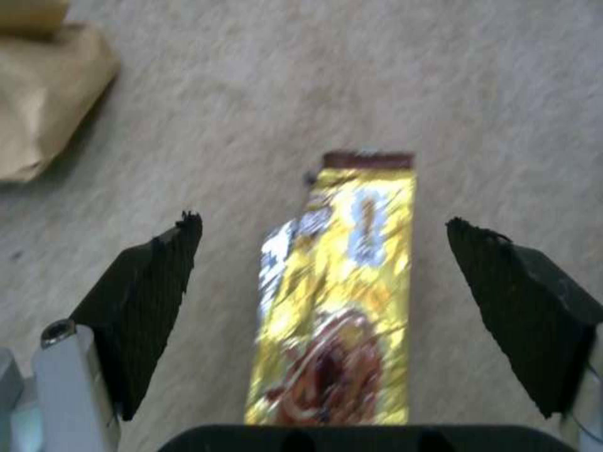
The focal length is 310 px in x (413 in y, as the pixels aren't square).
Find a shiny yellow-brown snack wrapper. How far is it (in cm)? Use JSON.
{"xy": [348, 259], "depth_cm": 15.6}
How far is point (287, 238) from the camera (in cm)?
16.4
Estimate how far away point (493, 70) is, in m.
0.22
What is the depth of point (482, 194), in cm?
18.9
